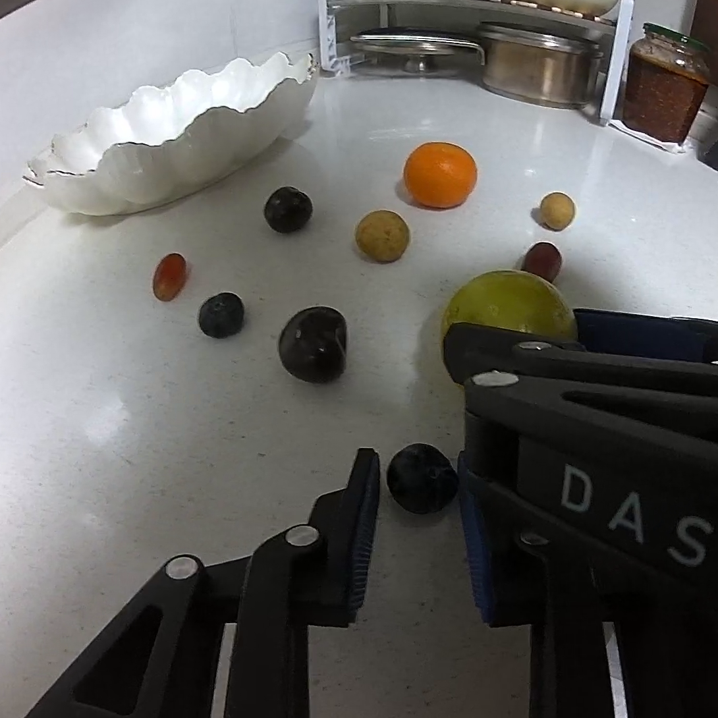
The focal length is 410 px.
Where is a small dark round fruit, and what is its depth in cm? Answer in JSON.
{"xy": [420, 475], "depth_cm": 11.5}
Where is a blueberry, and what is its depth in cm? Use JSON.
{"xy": [222, 311], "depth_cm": 16.4}
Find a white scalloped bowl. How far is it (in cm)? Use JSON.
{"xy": [142, 154], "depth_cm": 18.2}
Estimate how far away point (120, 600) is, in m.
0.09
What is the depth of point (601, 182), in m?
0.28
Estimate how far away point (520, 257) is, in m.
0.21
